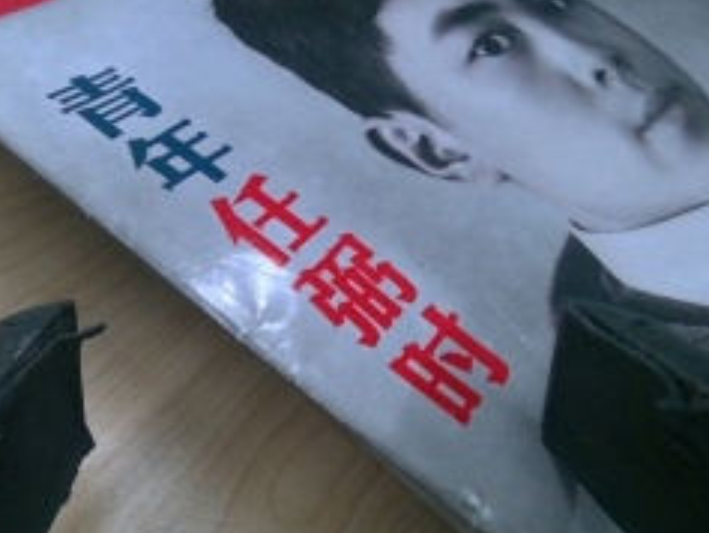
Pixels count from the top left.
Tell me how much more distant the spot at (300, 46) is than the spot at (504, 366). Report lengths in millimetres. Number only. 45
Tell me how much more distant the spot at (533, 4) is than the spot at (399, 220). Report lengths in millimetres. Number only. 62
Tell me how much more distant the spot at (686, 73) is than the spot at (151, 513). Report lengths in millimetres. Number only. 73
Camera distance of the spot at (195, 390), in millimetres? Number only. 132
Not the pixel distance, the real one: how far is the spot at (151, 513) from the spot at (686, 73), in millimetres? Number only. 172
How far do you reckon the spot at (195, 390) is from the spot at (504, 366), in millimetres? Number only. 62
